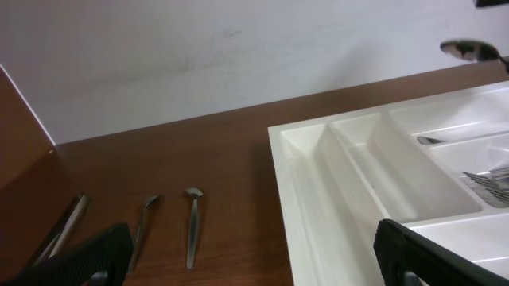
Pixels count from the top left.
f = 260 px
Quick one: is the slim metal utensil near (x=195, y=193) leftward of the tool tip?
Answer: Yes
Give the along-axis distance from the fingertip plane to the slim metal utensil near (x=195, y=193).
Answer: 24.6cm
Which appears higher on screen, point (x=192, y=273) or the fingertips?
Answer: The fingertips
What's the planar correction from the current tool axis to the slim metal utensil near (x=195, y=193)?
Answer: Left 9.1cm; down 16.6cm
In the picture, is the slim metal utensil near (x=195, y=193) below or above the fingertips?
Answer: Above
